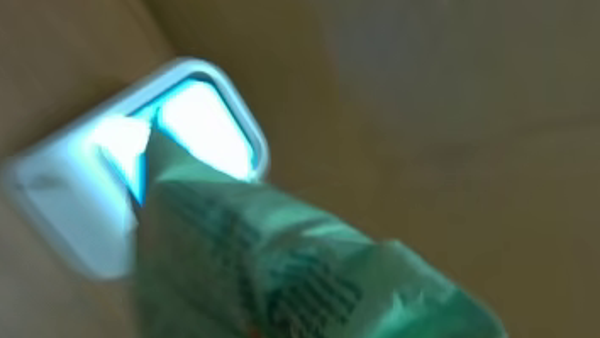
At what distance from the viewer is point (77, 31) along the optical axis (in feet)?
1.27

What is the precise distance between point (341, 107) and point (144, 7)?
170mm

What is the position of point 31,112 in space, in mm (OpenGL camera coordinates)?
(-166, 34, -352)

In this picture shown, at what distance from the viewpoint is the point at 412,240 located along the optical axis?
42.3cm

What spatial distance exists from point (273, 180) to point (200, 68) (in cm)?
15.0

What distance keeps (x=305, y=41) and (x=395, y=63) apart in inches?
2.67

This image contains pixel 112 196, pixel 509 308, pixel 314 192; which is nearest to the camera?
pixel 112 196

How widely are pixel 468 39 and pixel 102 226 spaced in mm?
243

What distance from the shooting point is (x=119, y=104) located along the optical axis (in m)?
0.32

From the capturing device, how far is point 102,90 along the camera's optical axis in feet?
1.28

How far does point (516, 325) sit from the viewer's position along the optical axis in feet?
1.34

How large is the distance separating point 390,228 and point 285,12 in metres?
0.18

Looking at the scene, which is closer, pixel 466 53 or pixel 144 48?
pixel 466 53

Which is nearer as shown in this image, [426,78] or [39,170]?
[39,170]

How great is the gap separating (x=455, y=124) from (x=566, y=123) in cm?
6.9

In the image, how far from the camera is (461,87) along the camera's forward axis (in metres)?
0.34

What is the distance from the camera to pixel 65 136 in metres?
0.31

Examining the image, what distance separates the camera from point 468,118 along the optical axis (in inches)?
13.80

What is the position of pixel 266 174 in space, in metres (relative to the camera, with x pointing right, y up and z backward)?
(-0.027, -0.005, -0.470)

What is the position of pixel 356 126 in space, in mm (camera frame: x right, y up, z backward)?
(42, 31, -400)

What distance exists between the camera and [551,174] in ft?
1.11

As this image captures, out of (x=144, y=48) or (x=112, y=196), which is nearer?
(x=112, y=196)

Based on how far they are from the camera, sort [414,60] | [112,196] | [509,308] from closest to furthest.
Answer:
[112,196]
[414,60]
[509,308]
